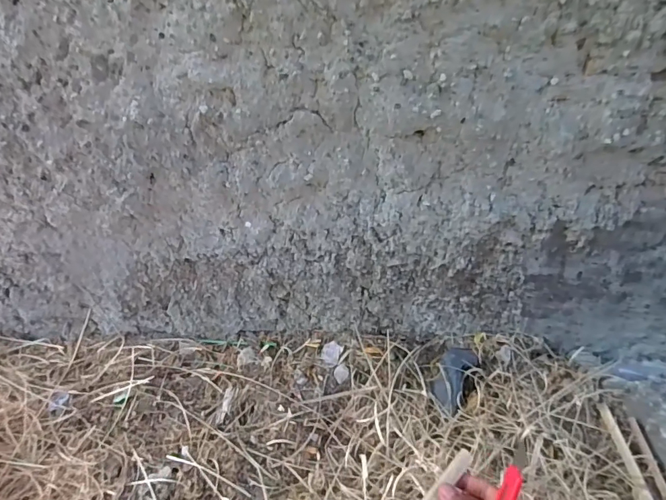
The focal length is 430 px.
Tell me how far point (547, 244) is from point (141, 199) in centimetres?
106.3

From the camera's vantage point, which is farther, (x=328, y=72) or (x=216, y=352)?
(x=216, y=352)

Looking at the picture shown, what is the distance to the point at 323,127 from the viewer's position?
1.006 meters

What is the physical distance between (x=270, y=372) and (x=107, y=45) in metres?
0.896

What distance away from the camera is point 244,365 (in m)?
1.257

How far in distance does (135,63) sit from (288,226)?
50.8cm

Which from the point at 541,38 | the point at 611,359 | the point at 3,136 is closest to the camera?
the point at 541,38

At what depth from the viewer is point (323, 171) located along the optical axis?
106.2cm

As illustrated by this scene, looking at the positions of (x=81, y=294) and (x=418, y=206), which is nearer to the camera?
(x=418, y=206)

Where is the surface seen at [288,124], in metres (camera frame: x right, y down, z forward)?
(-0.104, -0.292, 1.006)

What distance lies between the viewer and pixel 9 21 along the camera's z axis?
0.900 m

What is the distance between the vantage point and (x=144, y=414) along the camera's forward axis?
1139 millimetres

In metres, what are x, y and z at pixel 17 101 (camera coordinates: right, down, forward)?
(-0.712, -0.335, 0.977)

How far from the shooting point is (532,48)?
91.8cm

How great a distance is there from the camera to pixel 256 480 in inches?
40.06

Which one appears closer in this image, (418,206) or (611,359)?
(418,206)

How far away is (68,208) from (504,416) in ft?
4.011

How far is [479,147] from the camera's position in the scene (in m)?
1.013

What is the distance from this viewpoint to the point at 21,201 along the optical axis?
43.58 inches

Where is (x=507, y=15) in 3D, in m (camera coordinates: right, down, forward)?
(0.357, -0.478, 0.884)

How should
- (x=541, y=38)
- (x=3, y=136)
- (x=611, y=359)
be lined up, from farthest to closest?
(x=611, y=359) → (x=3, y=136) → (x=541, y=38)

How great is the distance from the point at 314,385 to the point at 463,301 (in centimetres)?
48.3

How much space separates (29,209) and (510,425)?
1341 millimetres
